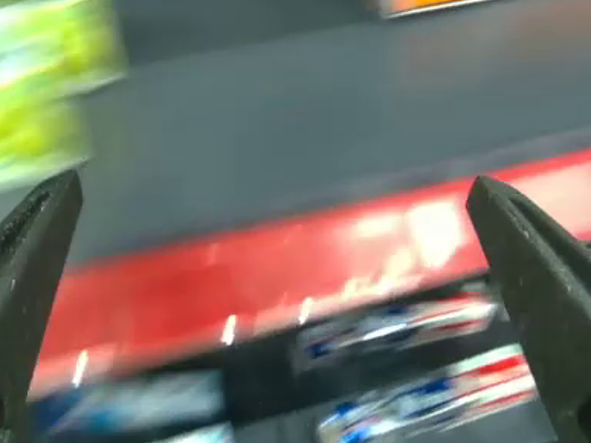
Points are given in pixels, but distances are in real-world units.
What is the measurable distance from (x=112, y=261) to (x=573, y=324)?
0.153 metres

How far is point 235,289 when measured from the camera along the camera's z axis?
19.6 cm

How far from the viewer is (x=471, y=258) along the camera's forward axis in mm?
215

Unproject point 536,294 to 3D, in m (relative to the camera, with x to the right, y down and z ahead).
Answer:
(0.046, 0.014, 0.102)

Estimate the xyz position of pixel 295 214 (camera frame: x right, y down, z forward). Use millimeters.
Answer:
(-1, -3, 204)

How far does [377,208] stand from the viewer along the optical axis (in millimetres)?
210

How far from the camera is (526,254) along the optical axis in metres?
0.107

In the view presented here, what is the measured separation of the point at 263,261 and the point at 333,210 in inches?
1.41

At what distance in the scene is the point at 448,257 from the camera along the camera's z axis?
0.213 m

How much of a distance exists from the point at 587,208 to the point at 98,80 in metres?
0.251

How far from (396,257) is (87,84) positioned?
0.634ft

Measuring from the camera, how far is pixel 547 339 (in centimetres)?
9.8

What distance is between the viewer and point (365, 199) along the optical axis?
0.694ft

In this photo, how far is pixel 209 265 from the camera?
19.4 cm

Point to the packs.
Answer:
(435, 394)
